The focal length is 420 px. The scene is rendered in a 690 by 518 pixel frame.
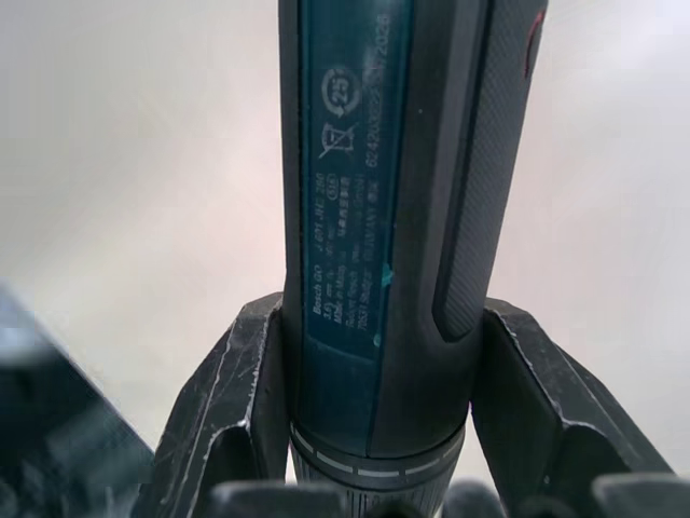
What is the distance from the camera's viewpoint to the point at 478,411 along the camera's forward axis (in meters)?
0.08

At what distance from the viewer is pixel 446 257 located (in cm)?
6.1

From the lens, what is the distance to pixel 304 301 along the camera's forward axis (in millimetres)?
69

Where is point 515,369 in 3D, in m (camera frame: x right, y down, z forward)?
(0.027, 0.018, 0.067)

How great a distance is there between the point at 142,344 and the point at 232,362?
0.13 meters

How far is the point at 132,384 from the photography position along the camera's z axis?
0.18 meters

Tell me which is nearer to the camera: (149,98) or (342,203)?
(342,203)

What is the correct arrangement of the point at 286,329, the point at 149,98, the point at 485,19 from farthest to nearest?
1. the point at 149,98
2. the point at 286,329
3. the point at 485,19

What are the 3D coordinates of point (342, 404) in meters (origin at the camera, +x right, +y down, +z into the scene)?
(-0.001, 0.025, 0.072)

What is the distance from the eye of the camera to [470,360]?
0.07m

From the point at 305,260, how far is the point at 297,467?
5.0 centimetres

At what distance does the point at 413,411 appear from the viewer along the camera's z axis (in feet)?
0.23

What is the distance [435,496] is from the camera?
0.08 m

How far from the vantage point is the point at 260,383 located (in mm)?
63

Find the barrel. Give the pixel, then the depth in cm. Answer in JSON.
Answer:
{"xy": [388, 162], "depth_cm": 5.6}

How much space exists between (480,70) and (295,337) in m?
0.05

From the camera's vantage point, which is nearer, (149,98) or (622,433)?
(622,433)
